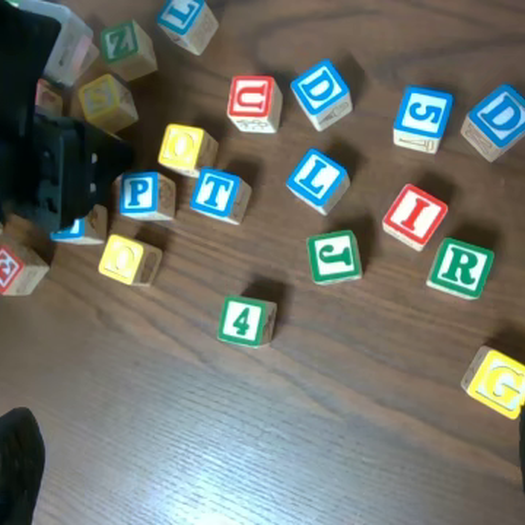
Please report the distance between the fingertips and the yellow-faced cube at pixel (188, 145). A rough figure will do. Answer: 28 centimeters
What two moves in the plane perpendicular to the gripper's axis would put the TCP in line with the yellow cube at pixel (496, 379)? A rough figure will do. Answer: right by 13 centimeters, then down by 10 centimeters
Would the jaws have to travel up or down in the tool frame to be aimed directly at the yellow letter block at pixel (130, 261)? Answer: down
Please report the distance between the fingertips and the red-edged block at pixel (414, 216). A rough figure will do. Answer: 23 centimeters
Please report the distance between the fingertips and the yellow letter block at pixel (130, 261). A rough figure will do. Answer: 27 centimeters
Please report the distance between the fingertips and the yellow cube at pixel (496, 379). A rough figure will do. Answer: 22 centimeters
